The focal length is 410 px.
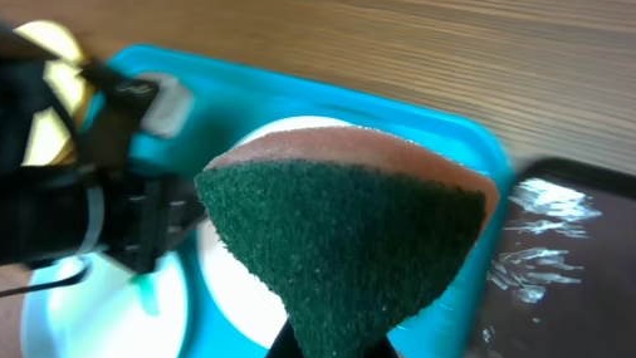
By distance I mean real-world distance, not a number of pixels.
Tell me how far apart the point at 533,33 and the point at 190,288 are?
356 mm

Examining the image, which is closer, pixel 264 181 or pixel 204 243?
pixel 264 181

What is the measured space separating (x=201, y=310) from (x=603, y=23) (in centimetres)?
39.4

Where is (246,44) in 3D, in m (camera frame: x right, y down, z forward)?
(-0.067, -0.128, 0.387)

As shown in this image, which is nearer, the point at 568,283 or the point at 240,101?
the point at 568,283

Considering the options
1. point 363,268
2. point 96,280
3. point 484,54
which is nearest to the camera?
point 363,268

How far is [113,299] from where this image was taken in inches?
15.65

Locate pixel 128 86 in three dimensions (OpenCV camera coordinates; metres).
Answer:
(-0.123, -0.060, 0.267)

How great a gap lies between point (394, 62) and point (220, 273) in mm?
235

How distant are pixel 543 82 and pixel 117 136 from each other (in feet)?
0.975

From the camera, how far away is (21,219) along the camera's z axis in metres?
0.215

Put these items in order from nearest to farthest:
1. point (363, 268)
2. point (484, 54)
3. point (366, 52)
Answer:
point (363, 268), point (484, 54), point (366, 52)

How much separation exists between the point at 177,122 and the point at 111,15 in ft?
0.866

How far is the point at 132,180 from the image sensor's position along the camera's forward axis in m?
0.260

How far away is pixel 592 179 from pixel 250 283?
0.272 m

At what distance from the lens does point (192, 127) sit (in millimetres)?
396

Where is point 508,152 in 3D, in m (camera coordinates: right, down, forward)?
(0.139, -0.019, 0.292)

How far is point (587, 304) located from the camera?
10.33 inches

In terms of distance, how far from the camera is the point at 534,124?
0.288 metres

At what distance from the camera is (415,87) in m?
0.323

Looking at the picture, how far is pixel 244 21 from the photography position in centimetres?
39.1

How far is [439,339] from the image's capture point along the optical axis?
291 millimetres

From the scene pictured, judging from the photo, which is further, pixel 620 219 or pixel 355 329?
pixel 620 219
